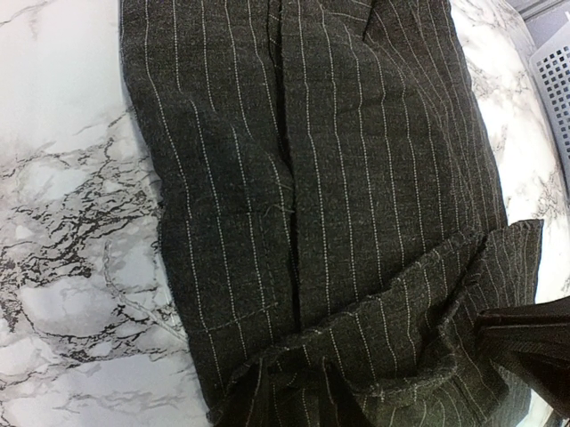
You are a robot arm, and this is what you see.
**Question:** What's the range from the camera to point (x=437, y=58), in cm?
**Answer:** Approximately 16.3 cm.

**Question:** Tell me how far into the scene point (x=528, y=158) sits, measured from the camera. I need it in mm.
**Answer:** Approximately 255 mm.

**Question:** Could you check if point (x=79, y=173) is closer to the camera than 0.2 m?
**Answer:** Yes.

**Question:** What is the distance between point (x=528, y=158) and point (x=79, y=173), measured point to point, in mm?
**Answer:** Approximately 382 mm.

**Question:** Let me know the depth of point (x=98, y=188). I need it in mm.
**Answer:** Approximately 98 mm.

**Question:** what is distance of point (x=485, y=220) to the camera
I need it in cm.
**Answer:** Approximately 18.3 cm.

